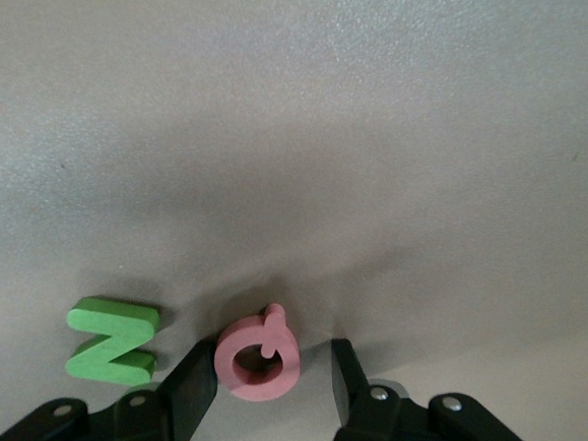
1. Quick one: depth of the point at (291, 66) (centimetres)? Leave out the unit.
12.4
2. Please report how much more distance separates the camera from the point at (570, 416) than from the point at (311, 169). Use centimetres. Leave out the unit.
3.0
3. How far does the point at (255, 141) lie from the point of view of this shot (centimetres)? Leave out the unit.
13.1
4. Figure out whether the point at (355, 81) or the point at (569, 407) is nearer the camera.
point at (355, 81)
5. Find the distance between the point at (382, 252) and the camera. Use centimetres. Leave out the unit.
14.2
